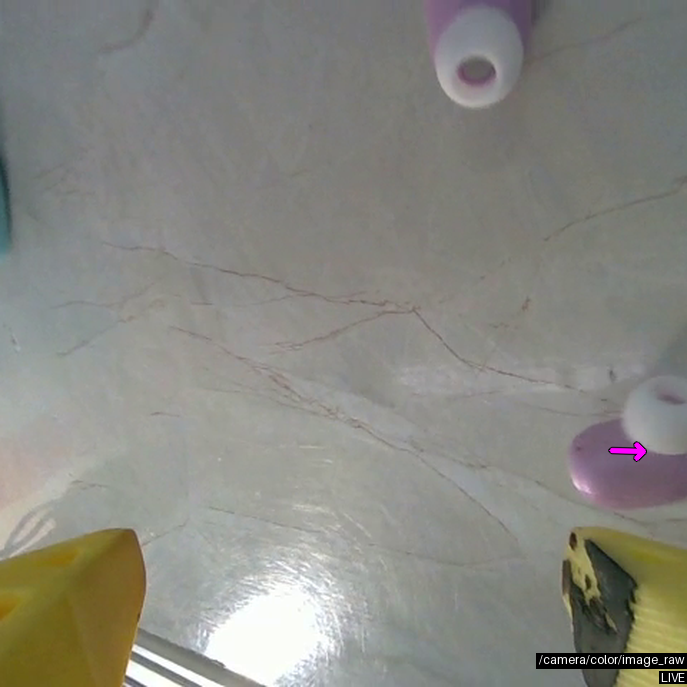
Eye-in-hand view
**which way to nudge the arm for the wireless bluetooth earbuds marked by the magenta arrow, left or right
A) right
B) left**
A) right

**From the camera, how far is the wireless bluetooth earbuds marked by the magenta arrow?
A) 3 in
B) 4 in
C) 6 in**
B) 4 in

